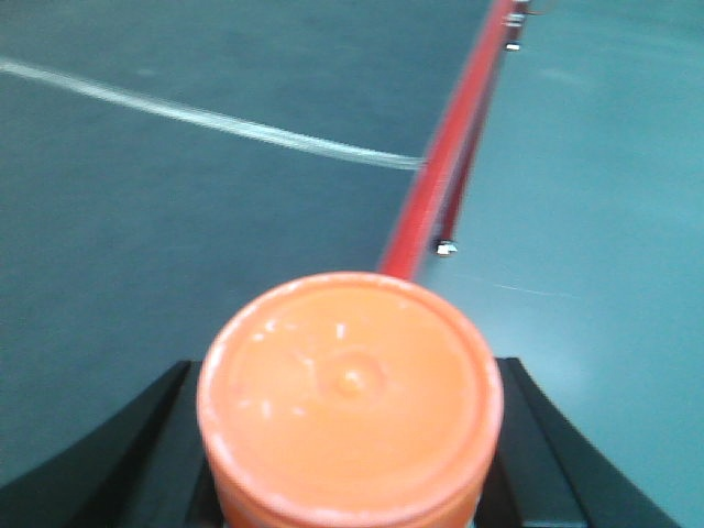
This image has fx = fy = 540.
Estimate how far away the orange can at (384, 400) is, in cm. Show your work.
Real size ≈ 4.9 cm
Endpoints: (198, 400), (502, 400)
Size in the image = 502 - 198 = 304 px
Distance = focal length · real size / size in the image = 540 · 4.9 / 304 = 8.7 cm
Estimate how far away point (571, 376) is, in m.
1.405
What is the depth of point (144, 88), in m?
0.837
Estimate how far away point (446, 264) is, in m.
1.675
